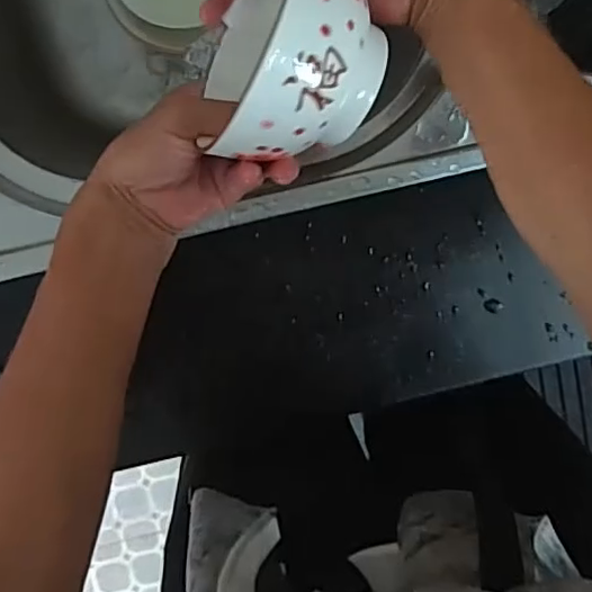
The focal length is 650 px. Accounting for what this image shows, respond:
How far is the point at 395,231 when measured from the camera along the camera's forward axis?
0.46 m

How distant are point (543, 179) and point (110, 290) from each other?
236mm

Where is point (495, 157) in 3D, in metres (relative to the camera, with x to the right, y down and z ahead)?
(0.107, -0.077, 0.338)

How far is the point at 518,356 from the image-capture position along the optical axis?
50.0 cm

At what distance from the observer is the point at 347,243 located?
0.46 metres

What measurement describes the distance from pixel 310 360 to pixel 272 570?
13.0cm

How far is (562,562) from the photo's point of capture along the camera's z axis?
0.43 metres

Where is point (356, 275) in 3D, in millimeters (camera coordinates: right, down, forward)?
(43, -21, 471)

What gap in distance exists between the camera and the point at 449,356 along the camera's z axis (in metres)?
0.50

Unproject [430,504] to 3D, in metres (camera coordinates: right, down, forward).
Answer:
(0.087, 0.125, 0.466)

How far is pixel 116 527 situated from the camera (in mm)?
1468

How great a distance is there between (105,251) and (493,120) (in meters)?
0.22

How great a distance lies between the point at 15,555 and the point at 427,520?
9.53 inches

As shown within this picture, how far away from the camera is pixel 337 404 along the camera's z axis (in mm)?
512

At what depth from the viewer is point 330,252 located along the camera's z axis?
0.46 m

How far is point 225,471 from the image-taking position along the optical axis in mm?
524

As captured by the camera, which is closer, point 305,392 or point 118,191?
point 118,191

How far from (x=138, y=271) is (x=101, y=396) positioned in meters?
0.07

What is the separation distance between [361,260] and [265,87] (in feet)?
0.67
